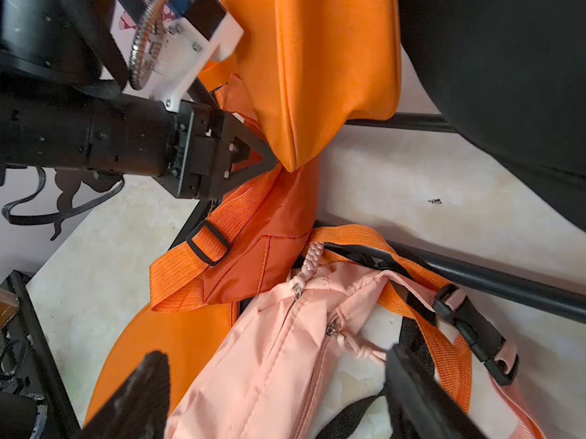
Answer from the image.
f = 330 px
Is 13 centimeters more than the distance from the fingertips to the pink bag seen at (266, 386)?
no
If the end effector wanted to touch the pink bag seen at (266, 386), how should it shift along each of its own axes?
left 0.9 centimeters / down 15.6 centimeters / forward 9.7 centimeters
